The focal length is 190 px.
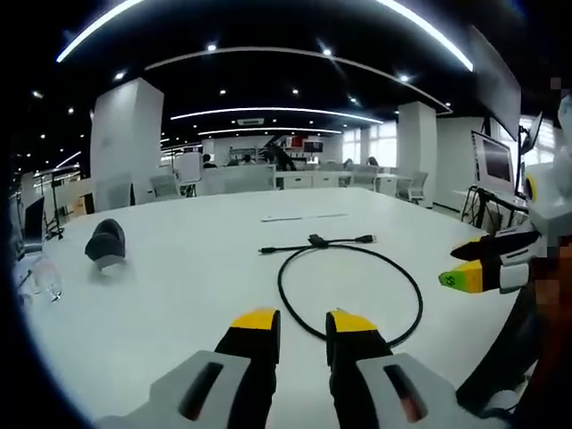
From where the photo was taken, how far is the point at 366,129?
5.794 metres

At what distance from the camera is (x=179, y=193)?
2.076 metres

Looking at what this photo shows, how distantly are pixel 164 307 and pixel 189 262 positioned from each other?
0.136 meters

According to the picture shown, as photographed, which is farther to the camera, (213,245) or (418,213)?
(418,213)

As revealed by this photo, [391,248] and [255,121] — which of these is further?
[255,121]

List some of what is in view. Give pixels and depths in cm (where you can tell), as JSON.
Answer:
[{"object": "looped cable", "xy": [349, 290]}, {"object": "desk", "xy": [179, 268], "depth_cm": 29.7}]

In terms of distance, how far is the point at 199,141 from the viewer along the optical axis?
4946 mm

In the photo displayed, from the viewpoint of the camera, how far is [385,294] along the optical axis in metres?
0.245

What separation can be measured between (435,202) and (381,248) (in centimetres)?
527.7

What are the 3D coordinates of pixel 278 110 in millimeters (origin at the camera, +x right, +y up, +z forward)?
(-614, 3201, 4809)

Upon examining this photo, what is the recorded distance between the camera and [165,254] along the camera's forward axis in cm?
34.3

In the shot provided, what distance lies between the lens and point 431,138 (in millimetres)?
3355

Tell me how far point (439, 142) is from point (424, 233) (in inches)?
209.52

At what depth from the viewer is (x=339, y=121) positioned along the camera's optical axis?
18.583 feet

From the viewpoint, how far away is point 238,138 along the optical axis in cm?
521.2

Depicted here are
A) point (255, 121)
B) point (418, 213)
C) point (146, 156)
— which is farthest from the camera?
point (255, 121)

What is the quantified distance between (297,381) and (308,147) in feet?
18.683

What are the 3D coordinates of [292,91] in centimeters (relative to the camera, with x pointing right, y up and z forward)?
(-16.2, 305.2, 372.4)
